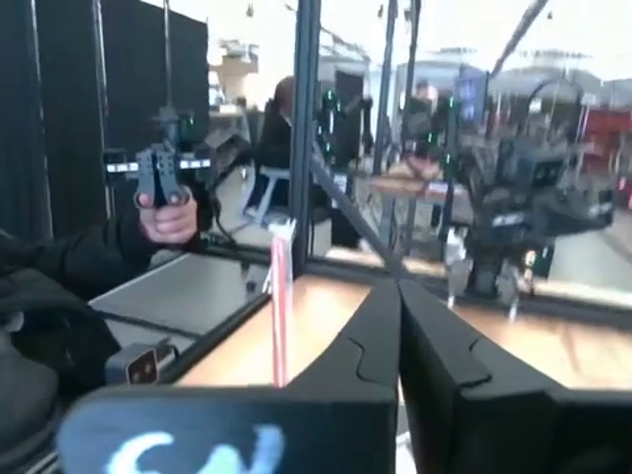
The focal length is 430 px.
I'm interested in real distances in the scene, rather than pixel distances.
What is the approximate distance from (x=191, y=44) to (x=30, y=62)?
119.7 cm

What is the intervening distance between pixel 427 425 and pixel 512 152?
61.0 centimetres

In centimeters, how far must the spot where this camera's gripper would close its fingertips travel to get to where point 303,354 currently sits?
51.5

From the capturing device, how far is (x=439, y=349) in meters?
0.069

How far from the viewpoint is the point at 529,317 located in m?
0.725

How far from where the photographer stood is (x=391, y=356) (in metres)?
0.068

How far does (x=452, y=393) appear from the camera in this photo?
6.1 centimetres

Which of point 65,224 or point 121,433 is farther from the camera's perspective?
point 65,224

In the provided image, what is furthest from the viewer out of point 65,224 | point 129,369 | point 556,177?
point 65,224

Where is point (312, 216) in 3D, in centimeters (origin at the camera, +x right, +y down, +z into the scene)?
(-0.5, -4.1, 85.0)

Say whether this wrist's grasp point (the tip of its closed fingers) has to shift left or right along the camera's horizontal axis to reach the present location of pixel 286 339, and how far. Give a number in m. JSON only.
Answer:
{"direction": "left", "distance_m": 0.033}

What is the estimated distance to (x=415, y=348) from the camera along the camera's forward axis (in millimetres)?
81

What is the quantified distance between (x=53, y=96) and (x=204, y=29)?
1.332 meters

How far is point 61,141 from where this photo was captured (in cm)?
203.3

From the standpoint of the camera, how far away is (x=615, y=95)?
141.85 inches

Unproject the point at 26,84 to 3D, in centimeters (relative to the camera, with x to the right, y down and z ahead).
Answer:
(-118.1, -62.5, 183.9)

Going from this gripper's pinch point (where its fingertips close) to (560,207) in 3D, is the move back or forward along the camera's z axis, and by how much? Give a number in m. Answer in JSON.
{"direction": "forward", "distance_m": 0.426}

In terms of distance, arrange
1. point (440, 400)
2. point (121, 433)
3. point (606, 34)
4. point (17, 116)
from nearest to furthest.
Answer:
1. point (121, 433)
2. point (440, 400)
3. point (17, 116)
4. point (606, 34)

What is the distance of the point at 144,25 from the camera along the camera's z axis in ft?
7.985

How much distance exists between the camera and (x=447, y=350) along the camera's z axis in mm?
68

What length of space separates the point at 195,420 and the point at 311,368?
3.2 cm

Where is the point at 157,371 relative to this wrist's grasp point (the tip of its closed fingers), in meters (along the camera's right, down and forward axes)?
(-0.201, 0.138, 0.401)

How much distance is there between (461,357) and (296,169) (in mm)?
750

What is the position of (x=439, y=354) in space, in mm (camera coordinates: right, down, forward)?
(20, 19, 68)

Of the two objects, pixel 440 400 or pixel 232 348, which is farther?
pixel 232 348

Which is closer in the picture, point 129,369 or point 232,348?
point 129,369

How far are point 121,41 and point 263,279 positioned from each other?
2038 mm
